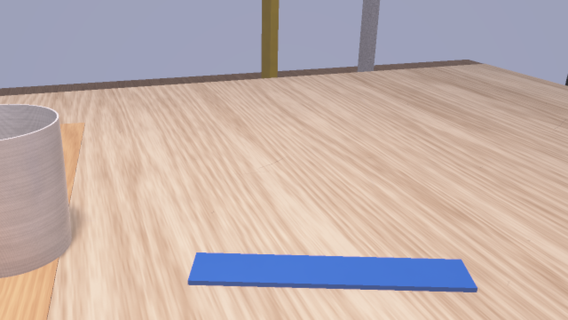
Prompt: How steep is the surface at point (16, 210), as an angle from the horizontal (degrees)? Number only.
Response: 88

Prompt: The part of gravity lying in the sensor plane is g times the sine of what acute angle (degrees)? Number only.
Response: 68

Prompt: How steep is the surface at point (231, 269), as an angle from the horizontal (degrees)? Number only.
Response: 0

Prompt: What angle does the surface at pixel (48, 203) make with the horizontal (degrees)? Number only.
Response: 88

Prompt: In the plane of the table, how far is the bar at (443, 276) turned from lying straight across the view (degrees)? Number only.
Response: 0

